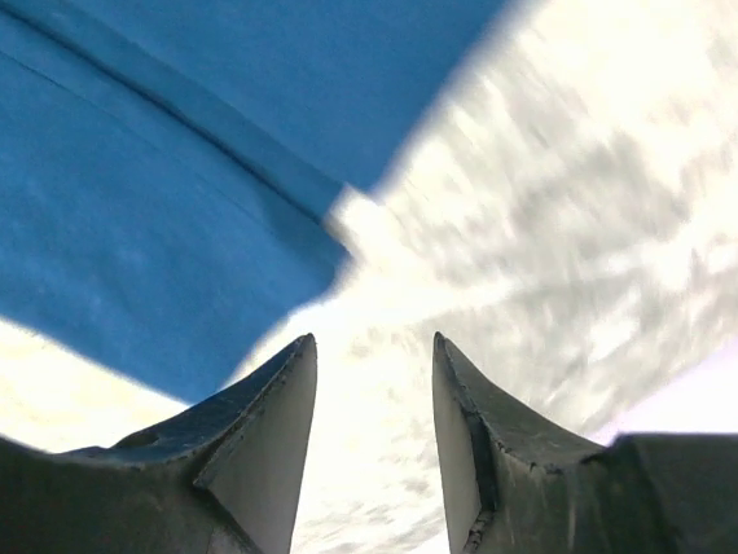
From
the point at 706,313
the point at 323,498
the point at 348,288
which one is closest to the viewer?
the point at 348,288

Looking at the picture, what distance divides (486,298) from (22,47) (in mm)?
187

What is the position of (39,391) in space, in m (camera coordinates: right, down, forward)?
(-0.150, 0.052, 0.235)

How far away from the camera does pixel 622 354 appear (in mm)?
257

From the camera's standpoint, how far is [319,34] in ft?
0.515

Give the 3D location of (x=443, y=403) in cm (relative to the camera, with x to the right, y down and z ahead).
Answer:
(1.7, 2.9, 11.6)

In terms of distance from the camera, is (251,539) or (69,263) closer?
(251,539)

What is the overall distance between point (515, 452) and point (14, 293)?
20.7 cm

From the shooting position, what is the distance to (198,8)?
0.493 ft

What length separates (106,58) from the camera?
0.512 ft

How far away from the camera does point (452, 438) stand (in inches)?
3.88

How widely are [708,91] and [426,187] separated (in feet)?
0.352

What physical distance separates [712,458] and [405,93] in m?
0.157

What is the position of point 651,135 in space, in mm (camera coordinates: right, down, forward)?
(106, -53, 186)

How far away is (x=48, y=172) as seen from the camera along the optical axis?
17.6 centimetres

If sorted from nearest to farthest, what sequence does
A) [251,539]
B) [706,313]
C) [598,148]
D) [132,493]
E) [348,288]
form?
[132,493] → [251,539] → [598,148] → [348,288] → [706,313]

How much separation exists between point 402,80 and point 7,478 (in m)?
0.157

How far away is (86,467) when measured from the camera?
0.142 ft

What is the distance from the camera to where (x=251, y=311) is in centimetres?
21.8

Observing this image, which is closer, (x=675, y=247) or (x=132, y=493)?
(x=132, y=493)

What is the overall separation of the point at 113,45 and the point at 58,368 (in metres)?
0.145

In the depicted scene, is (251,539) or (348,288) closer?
(251,539)

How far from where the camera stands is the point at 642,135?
0.186 metres
